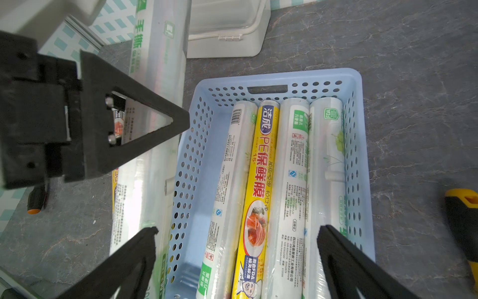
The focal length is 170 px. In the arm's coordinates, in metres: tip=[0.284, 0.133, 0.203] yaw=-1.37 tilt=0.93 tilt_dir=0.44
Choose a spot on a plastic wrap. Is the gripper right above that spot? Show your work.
Plastic wrap: at (284, 252)
Spot straight below the gripper: (270, 234)
Error right in the picture ~ 0.018 m
Error up in the picture ~ -0.018 m
Picture right, in the arm's axes = (cos(yaw), sin(yaw)) = (cos(-1.37), sin(-1.37)) = (0.199, -0.980)
Picture up, in the arm's axes = (-sin(yaw), cos(yaw)) = (0.980, 0.199)
Move = error right * picture right + error up * picture up = 0.018 * (0.199, -0.980) + (-0.018) * (0.980, 0.199) = (-0.014, -0.021) m
Target = tip + move = (0.284, 0.133) + (-0.014, -0.021) = (0.270, 0.112) m
Distance to move = sqrt((-0.014)**2 + (-0.021)**2) = 0.025 m
Lined up (within 0.02 m)? 0.025 >= 0.02, so no
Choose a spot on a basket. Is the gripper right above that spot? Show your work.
Basket: at (218, 92)
Spot straight below the gripper: (270, 234)
Error right in the picture ~ -0.077 m
Error up in the picture ~ 0.224 m
Picture right, in the arm's axes = (cos(yaw), sin(yaw)) = (cos(-1.37), sin(-1.37)) = (0.199, -0.980)
Picture up, in the arm's axes = (-sin(yaw), cos(yaw)) = (0.980, 0.199)
Move = error right * picture right + error up * picture up = -0.077 * (0.199, -0.980) + 0.224 * (0.980, 0.199) = (0.204, 0.120) m
Target = tip + move = (0.284, 0.133) + (0.204, 0.120) = (0.488, 0.253) m
Distance to move = sqrt(0.204**2 + 0.120**2) = 0.237 m
Lined up (within 0.02 m)? 0.237 >= 0.02, so no
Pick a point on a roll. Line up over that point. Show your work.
Roll: at (326, 173)
Spot straight below the gripper: (270, 234)
Error right in the picture ~ 0.082 m
Error up in the picture ~ 0.071 m
Picture right, in the arm's axes = (cos(yaw), sin(yaw)) = (cos(-1.37), sin(-1.37)) = (0.199, -0.980)
Picture up, in the arm's axes = (-sin(yaw), cos(yaw)) = (0.980, 0.199)
Move = error right * picture right + error up * picture up = 0.082 * (0.199, -0.980) + 0.071 * (0.980, 0.199) = (0.086, -0.066) m
Target = tip + move = (0.284, 0.133) + (0.086, -0.066) = (0.370, 0.067) m
Distance to move = sqrt(0.086**2 + (-0.066)**2) = 0.108 m
Lined up already (within 0.02 m)? 0.108 >= 0.02, so no
